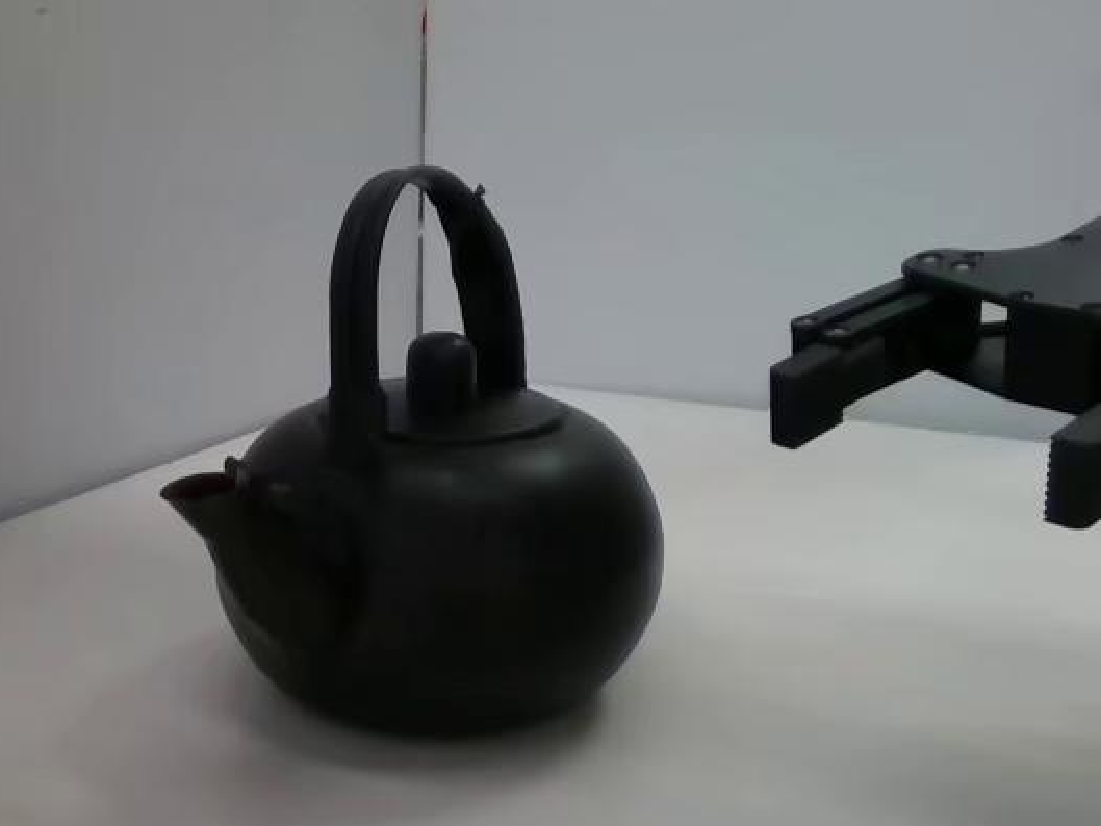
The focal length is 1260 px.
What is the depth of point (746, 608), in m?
0.463
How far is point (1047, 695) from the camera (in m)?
0.396
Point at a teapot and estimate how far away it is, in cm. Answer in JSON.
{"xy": [436, 573], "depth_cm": 32.8}
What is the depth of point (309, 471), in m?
0.343
